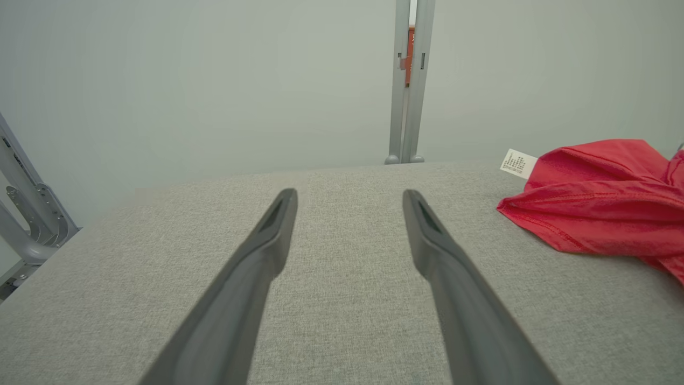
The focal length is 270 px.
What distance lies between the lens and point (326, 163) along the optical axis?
0.74m

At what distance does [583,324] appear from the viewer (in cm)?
18.8

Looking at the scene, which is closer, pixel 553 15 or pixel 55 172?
pixel 553 15

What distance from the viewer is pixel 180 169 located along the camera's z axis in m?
0.71

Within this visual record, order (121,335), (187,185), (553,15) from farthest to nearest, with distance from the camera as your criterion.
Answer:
(553,15)
(187,185)
(121,335)

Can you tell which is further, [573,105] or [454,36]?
[573,105]

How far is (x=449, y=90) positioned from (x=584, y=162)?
449mm

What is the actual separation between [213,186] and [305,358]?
293mm

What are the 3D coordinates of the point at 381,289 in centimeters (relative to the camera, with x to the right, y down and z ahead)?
(3.3, 8.0, 22.1)

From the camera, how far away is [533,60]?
609mm

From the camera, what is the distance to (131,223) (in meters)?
0.32

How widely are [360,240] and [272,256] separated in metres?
0.20

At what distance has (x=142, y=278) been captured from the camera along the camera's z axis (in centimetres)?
24.5

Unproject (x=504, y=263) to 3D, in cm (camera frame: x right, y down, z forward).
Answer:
(14.6, 6.4, 23.6)

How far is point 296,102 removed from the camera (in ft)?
2.11

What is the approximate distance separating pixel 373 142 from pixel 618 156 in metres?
0.52

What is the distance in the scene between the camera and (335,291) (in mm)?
222

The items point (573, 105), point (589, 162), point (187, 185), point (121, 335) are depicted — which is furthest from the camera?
point (573, 105)

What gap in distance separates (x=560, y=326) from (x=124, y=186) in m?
0.95

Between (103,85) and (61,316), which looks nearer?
(61,316)

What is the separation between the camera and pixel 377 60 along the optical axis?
0.60 metres

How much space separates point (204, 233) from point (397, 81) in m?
0.55

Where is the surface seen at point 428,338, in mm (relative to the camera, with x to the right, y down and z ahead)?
(61, 103, 187)
